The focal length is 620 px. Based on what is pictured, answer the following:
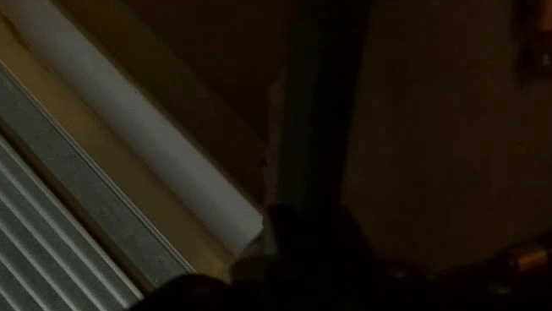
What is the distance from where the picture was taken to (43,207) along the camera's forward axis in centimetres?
60.0

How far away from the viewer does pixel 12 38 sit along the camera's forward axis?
2.378 feet

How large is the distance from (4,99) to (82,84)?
89 millimetres

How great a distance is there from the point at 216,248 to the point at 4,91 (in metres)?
0.303

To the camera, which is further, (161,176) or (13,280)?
(161,176)

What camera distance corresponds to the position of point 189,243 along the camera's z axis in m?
0.654

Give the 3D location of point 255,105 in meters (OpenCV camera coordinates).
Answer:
(-0.026, -0.061, 0.756)

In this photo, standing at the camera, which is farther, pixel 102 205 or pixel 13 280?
pixel 102 205

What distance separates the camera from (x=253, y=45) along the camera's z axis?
2.676 ft

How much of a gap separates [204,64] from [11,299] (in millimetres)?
366

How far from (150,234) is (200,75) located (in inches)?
8.27

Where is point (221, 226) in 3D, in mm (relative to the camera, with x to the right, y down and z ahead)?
(-60, 76, 661)

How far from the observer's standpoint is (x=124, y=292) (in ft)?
1.941

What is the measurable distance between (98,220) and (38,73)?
210 millimetres

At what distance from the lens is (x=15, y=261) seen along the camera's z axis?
1.819ft

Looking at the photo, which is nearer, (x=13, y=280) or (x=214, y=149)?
(x=13, y=280)

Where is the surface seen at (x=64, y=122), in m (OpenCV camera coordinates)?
(-0.241, -0.037, 0.684)

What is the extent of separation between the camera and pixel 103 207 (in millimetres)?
640

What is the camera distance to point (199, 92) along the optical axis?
0.690m

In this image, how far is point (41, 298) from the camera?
544 millimetres

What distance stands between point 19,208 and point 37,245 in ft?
0.146
